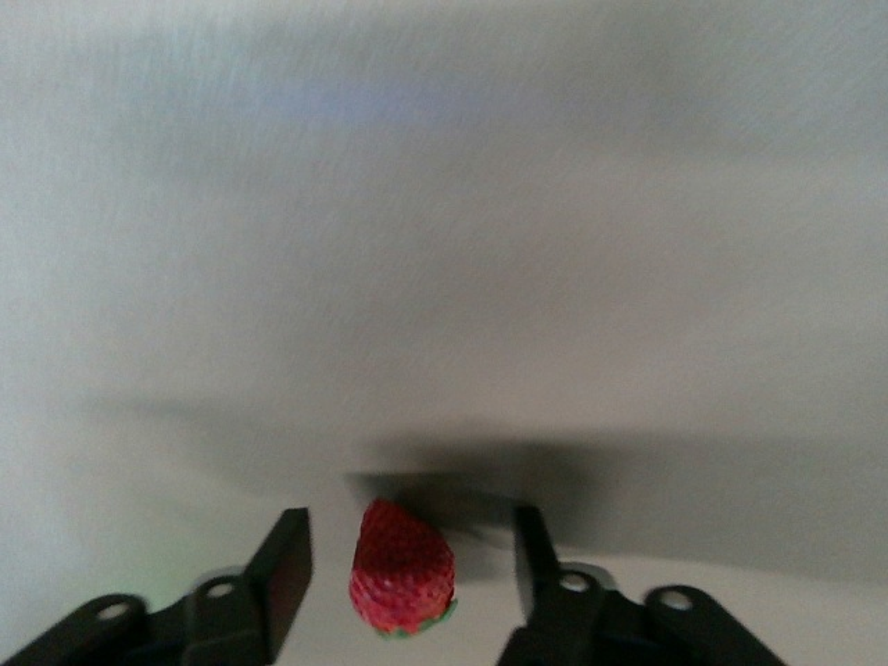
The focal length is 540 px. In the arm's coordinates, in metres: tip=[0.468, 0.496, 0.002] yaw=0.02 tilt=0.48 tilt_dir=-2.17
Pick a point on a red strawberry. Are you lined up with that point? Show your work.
Red strawberry: pixel (403, 569)
Where the gripper would land: (412, 530)
Offset right in the image ≈ 0.004 m
Offset up in the image ≈ 0.004 m
Image right, in the arm's axes = (cos(yaw), sin(yaw)) = (cos(0.02), sin(0.02)) = (1.000, 0.020)
Image up, in the arm's axes = (-sin(yaw), cos(yaw)) = (-0.020, 1.000)
Move = offset right · image right + offset up · image up = 0.004 · (1.000, 0.020) + 0.004 · (-0.020, 1.000) = (0.004, 0.004) m
Target = tip + move = (0.468, 0.496) + (0.004, 0.004) = (0.472, 0.500) m
Distance to move = √(0.004² + 0.004²) = 0.006 m
Lined up (within 0.02 m)? 0.006 < 0.02, so yes
